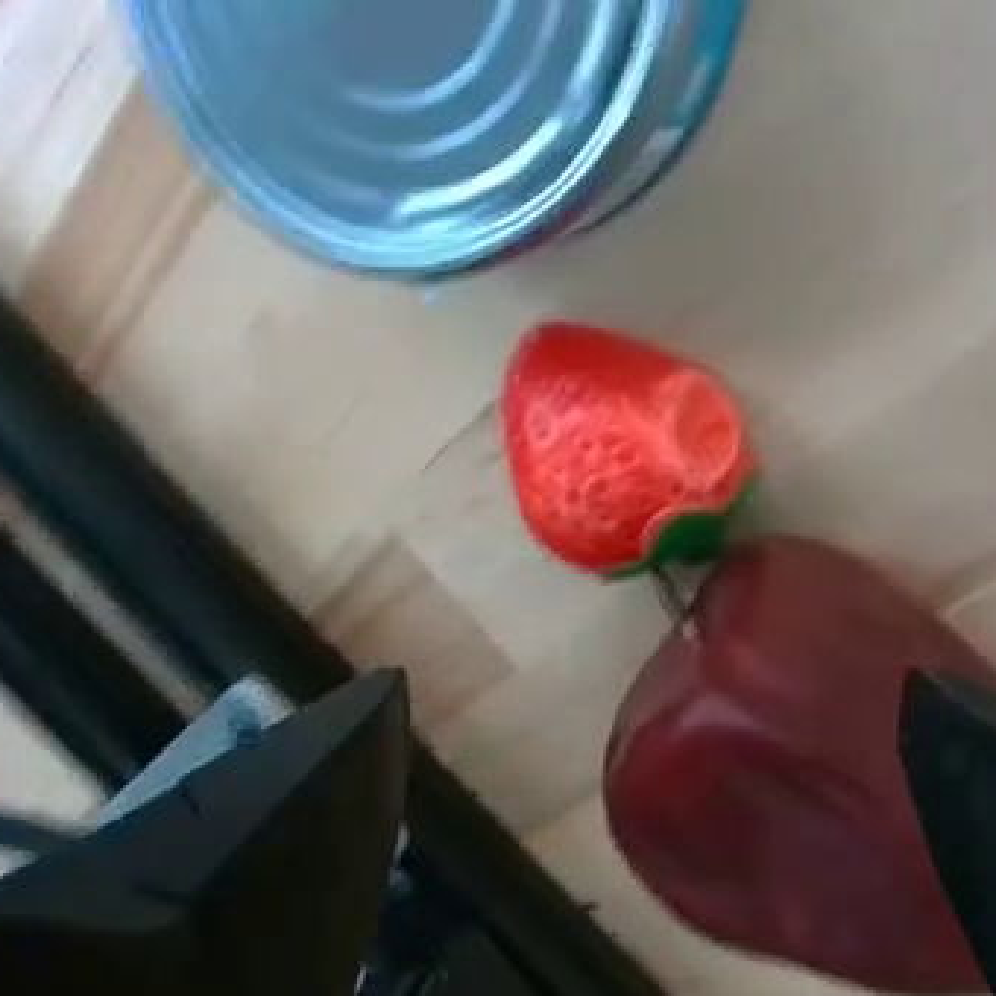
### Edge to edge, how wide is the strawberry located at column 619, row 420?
4.3cm

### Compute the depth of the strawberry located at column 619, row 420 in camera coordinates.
15.5cm

